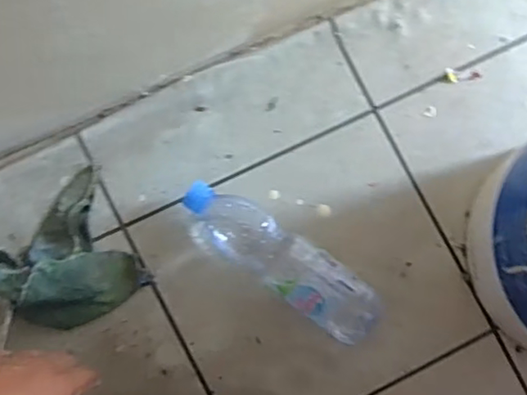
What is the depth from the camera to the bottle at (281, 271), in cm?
62.4
